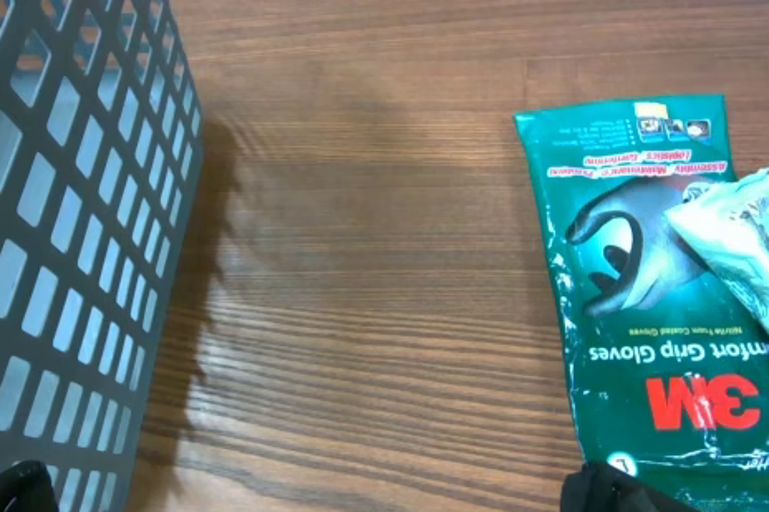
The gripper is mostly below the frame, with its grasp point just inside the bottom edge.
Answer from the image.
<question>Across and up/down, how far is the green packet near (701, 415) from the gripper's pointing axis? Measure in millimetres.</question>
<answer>right: 217mm and down: 119mm</answer>
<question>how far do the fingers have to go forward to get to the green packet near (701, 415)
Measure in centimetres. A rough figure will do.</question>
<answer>roughly 17cm</answer>
